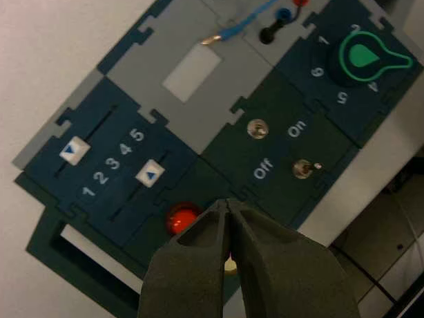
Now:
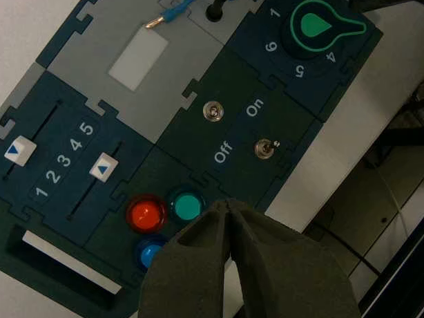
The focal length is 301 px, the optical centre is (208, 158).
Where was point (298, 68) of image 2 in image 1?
[341, 94]
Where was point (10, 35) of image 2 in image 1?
[63, 38]
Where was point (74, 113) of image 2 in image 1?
[127, 119]
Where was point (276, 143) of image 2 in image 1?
[317, 165]
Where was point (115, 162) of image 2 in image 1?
[162, 170]
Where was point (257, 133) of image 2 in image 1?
[297, 153]
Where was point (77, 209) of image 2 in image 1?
[120, 211]
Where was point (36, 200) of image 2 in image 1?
[83, 199]
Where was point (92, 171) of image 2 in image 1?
[139, 176]
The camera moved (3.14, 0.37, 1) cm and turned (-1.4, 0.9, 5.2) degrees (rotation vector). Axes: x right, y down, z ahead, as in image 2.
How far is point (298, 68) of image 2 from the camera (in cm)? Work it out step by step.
In image 1: (341, 94)
Lens distortion: small
Without the rotation = (341, 94) rotated by (1.4, -0.9, -5.2) degrees = (330, 75)
Disparity in x = 330 − 298 = 32 px
Pixels from centre = 330 − 208 = 122 px
Depth = (focal length × move right − pixels from centre × move ahead) ÷ disparity = (301 × 3.14 − 122 × 1) ÷ 32 = (945.14 − 122) ÷ 32 = 823.14 ÷ 32 = 25.7 cm
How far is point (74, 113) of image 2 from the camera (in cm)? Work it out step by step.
In image 1: (127, 119)
Lens distortion: small
Without the rotation = (127, 119) rotated by (1.4, -0.9, -5.2) degrees = (118, 119)
Disparity in x = 118 − 74 = 44 px
Pixels from centre = 118 − 208 = -90 px
Depth = (focal length × move right − pixels from centre × move ahead) ÷ disparity = (301 × 3.14 − (-90) × 1) ÷ 44 = (945.14 − (-90)) ÷ 44 = 1035.14 ÷ 44 = 23.5 cm
